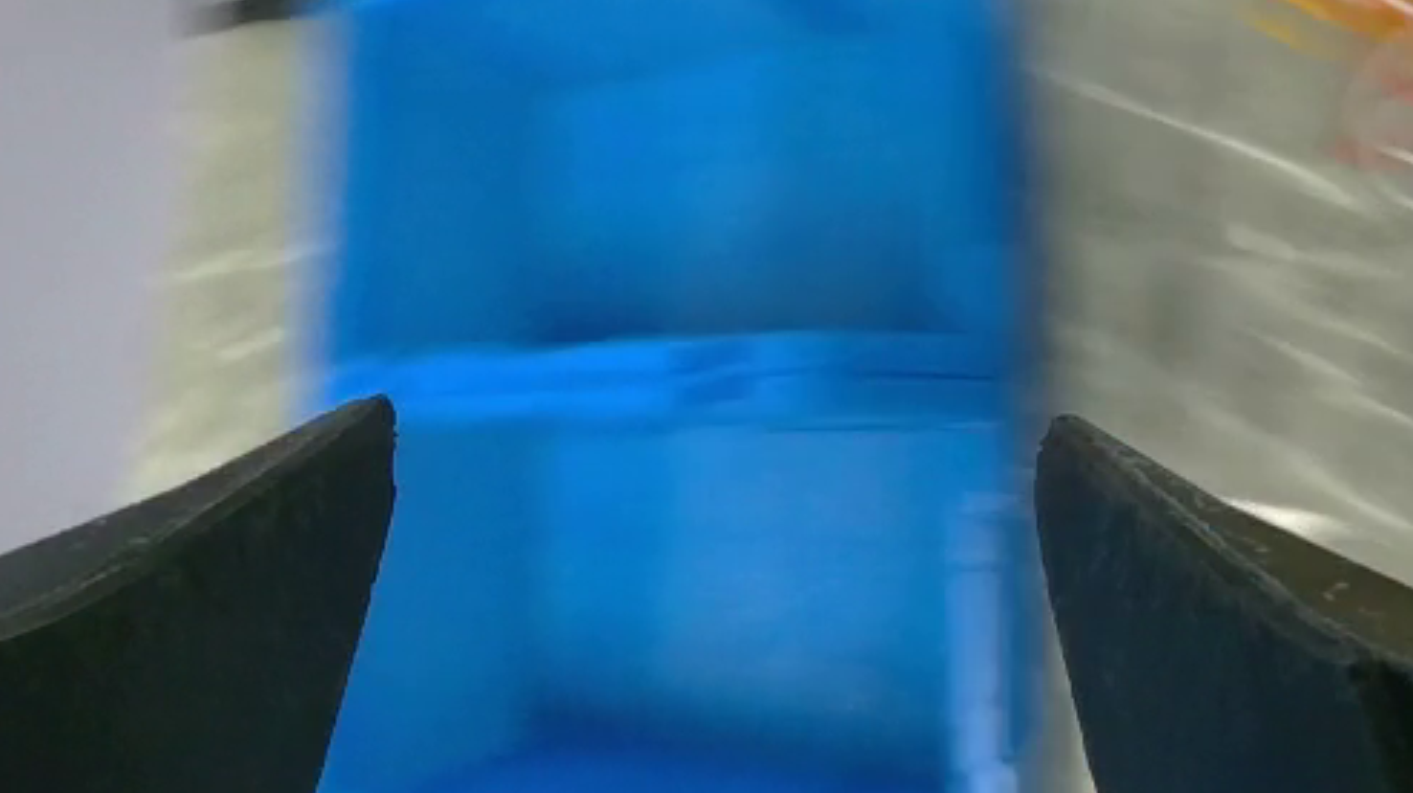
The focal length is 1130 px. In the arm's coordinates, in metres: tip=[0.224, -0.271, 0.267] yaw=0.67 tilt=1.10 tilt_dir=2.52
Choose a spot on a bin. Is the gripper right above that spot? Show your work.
Bin: pixel (679, 271)
Where the gripper would land: (1113, 459)
Error right in the image ≈ -0.170 m
Error up in the image ≈ 0.075 m
Image right, in the arm's axes = (cos(yaw), sin(yaw)) = (cos(0.67), sin(0.67)) = (0.784, 0.621)
Image up, in the arm's axes = (-sin(yaw), cos(yaw)) = (-0.621, 0.784)
Move = error right × image right + error up × image up = -0.170 × (0.784, 0.621) + 0.075 × (-0.621, 0.784) = (-0.180, -0.047) m
Goal = tip + move = (0.224, -0.271) + (-0.180, -0.047) = (0.044, -0.318) m
Length of the move = √((-0.180)² + (-0.047)²) = 0.186 m
Lined up (within 0.02 m)? 0.186 ≥ 0.02, so no
